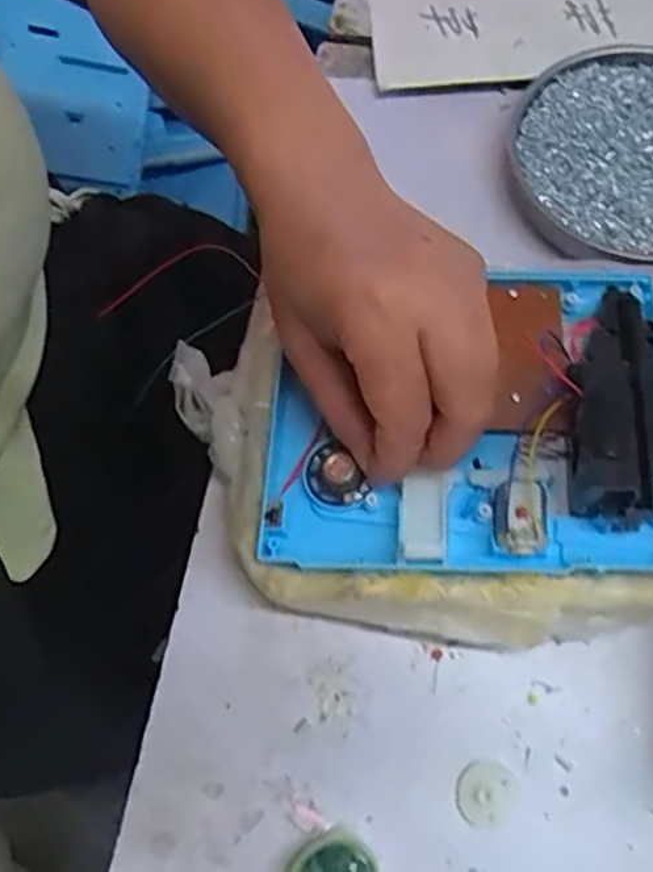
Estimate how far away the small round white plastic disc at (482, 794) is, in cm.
28.3
